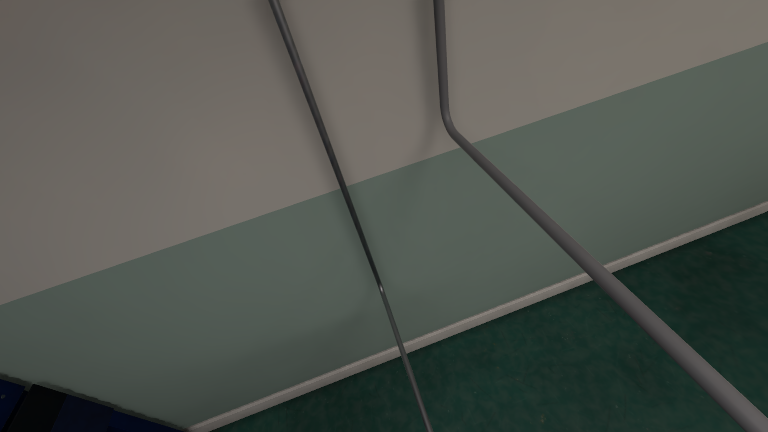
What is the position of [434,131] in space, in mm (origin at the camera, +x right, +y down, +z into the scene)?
(125, -209, 736)

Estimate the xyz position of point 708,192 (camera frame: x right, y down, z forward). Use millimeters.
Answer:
(1485, -108, 1359)

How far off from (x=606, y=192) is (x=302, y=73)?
3.818 feet

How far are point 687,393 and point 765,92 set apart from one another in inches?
45.33

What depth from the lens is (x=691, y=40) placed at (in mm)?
782

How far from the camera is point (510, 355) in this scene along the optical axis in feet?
4.64

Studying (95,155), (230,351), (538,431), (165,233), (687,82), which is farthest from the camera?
(538,431)

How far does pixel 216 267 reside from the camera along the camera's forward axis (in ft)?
2.67

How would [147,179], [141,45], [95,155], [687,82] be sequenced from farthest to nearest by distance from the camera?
[687,82] → [147,179] → [95,155] → [141,45]

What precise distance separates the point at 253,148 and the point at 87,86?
0.27 m

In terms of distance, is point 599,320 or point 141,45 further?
point 599,320

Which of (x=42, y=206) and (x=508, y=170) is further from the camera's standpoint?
(x=508, y=170)

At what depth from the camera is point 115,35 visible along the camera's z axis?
46.1cm

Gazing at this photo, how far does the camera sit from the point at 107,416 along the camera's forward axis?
40.90 inches

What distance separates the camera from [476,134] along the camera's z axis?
77.8cm

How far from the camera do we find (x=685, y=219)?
147.3 cm

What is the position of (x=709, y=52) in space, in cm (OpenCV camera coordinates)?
(90.6, -45.5, 82.6)

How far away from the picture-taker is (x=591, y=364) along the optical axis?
1.33 m

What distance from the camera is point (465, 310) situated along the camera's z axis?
4.666 feet

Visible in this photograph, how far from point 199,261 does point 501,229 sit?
3.168ft

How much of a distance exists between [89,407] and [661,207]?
2.35 metres

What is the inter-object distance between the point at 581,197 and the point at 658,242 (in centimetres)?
87.2

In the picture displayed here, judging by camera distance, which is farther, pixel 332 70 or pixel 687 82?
pixel 687 82
